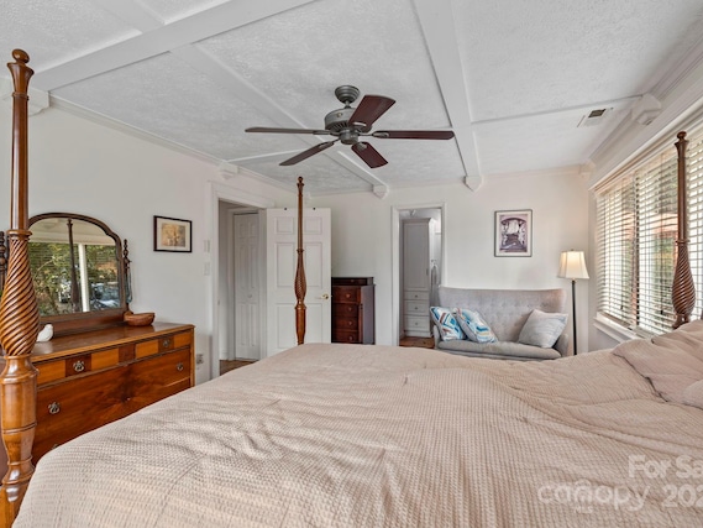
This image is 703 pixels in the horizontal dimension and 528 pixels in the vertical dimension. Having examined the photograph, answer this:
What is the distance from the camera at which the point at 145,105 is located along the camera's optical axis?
2339 mm

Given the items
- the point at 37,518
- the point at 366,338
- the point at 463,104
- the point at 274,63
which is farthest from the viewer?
the point at 366,338

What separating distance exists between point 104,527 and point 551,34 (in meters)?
2.37

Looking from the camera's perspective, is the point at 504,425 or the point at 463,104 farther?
the point at 463,104

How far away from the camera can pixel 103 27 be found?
1592 mm

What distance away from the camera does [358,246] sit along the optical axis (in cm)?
482

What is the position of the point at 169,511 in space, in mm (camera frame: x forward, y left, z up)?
(737, 386, -528)

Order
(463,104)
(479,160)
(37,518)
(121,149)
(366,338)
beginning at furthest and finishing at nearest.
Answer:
(366,338)
(479,160)
(121,149)
(463,104)
(37,518)

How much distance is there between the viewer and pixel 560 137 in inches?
113

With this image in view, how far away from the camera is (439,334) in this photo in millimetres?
3479

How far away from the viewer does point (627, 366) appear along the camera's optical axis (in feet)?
4.22

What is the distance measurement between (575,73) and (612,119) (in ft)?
3.10

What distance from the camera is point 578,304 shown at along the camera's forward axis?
148 inches

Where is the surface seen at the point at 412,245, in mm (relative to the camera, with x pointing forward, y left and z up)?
(6294, -1139, 345)

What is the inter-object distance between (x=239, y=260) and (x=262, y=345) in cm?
123

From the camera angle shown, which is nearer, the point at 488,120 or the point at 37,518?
the point at 37,518

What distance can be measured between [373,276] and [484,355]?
1915 millimetres

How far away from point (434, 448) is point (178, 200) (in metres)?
3.09

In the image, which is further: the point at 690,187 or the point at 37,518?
the point at 690,187

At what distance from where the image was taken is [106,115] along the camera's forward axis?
98.3 inches

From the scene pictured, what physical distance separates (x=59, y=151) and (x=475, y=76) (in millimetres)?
2702

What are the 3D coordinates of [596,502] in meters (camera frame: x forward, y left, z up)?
(0.64, -0.47, -0.46)

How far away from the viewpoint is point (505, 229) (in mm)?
4049
